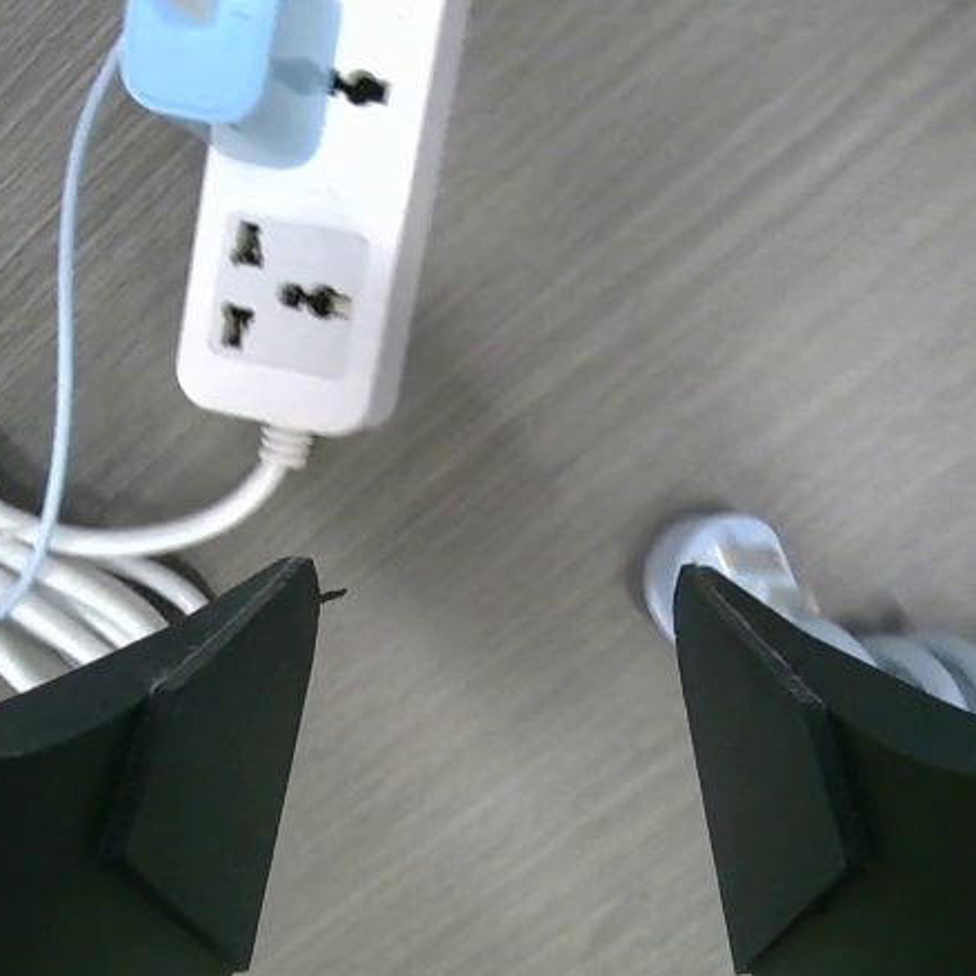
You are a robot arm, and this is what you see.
I'm trying to figure out where the blue plug is compared to the tips of the gripper fingers. Can you give me x, y, z in m? The axes follow the camera: x right, y down, z forward.
(-0.049, -0.097, 0.008)
From the gripper camera's point of view, where exactly is the white power strip? Please answer with x, y, z in m using the axes x right, y down, z forward.
(-0.047, -0.057, 0.203)
